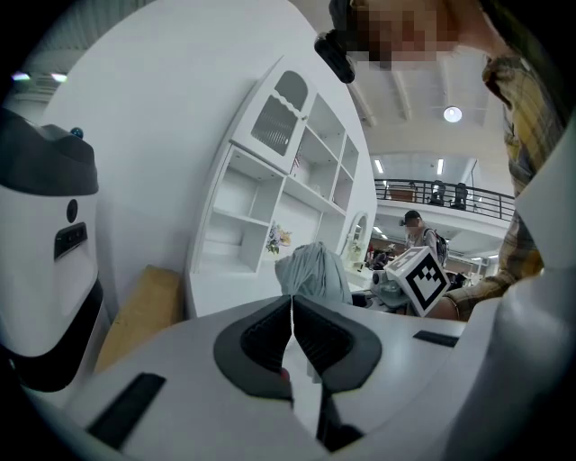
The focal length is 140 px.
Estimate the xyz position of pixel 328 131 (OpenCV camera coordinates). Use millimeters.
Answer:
(320, -793, 939)

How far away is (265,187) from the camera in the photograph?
69.9cm

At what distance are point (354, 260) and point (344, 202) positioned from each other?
975 millimetres

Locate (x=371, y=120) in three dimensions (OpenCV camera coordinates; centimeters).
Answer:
(315.8, -424.0, 393.1)

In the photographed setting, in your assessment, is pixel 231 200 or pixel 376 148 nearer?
pixel 231 200

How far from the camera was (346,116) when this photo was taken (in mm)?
1281

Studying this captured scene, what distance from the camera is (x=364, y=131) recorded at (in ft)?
14.65

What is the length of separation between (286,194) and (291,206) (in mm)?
95

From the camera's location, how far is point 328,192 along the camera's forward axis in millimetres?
883

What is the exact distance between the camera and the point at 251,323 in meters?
0.06

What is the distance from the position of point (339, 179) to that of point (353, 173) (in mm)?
130

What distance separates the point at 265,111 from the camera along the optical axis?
45.7 cm

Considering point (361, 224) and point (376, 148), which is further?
point (376, 148)

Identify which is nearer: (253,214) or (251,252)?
(251,252)

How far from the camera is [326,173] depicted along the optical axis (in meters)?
0.93

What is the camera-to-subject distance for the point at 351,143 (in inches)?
38.31

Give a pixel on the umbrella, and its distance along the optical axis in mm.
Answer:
(313, 274), 155 mm

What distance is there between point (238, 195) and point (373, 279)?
71.4 cm
